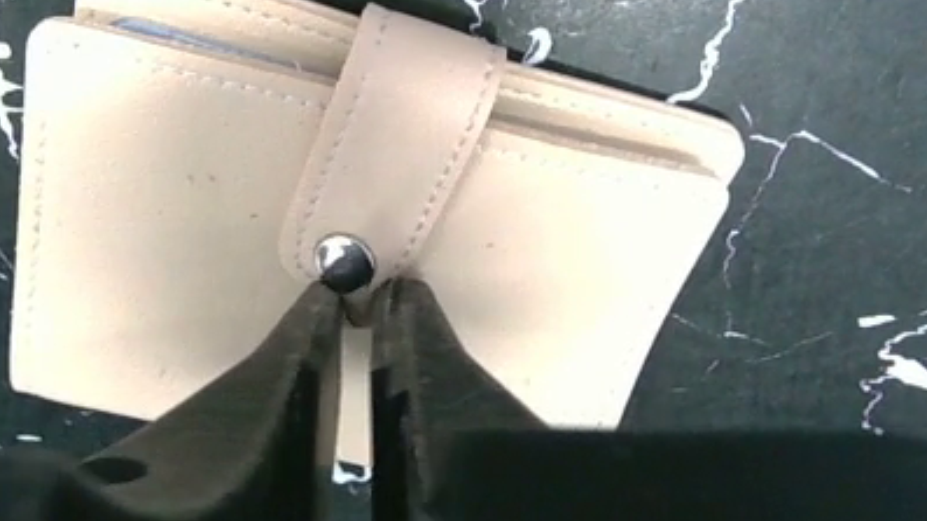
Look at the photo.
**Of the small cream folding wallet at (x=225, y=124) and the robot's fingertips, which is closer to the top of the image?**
the small cream folding wallet at (x=225, y=124)

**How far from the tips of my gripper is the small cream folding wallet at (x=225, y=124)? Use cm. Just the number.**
3.6

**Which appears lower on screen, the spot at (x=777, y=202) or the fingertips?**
the fingertips

